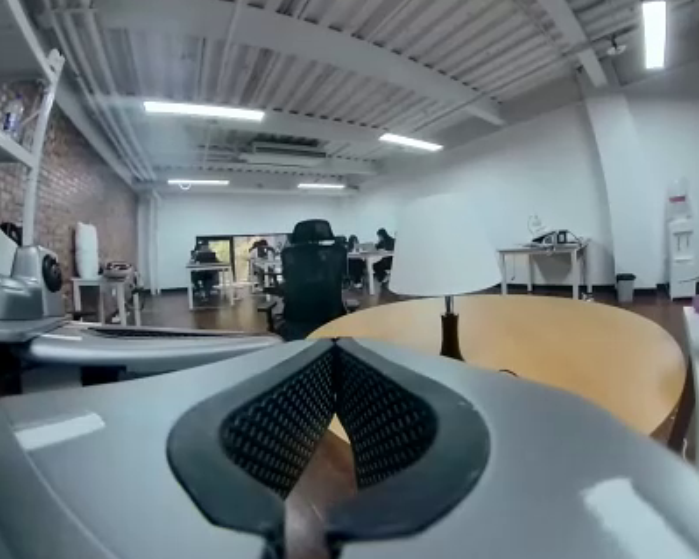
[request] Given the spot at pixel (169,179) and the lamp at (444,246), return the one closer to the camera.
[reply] The lamp at (444,246)
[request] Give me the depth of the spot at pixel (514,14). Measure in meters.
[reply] ~1.449 m
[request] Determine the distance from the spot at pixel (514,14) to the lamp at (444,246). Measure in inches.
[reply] ~114.6 in
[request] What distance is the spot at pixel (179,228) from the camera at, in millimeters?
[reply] ~4839 mm
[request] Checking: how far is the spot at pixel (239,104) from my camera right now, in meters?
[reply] ~2.906 m
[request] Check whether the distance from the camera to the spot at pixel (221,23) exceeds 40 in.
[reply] Yes
